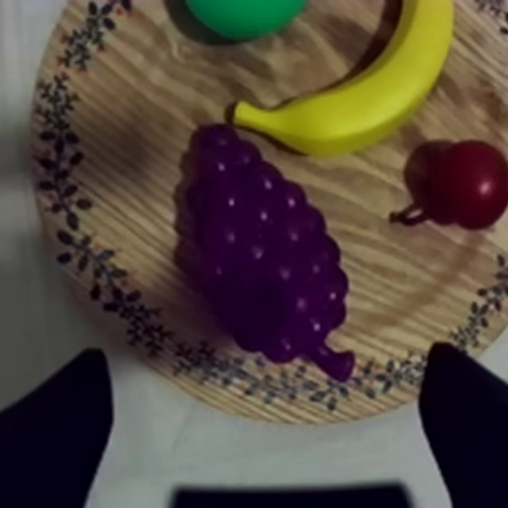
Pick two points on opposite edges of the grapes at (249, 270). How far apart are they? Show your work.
Physical size ≈ 6.8 cm
Endpoints: (206, 302), (324, 217)
Size in pixels = √((324 - 206)² + (302 - 217)²) = 145 px
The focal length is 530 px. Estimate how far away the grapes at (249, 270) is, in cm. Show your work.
Depth = focal length · physical size / size in pixels = 530 · 6.8 / 145 = 24.9 cm
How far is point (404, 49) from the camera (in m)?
0.254
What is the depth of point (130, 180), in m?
0.265
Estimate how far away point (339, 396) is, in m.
0.293
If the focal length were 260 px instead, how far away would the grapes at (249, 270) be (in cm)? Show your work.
Depth = focal length · physical size / size in pixels = 260 · 6.8 / 145 = 12.2 cm
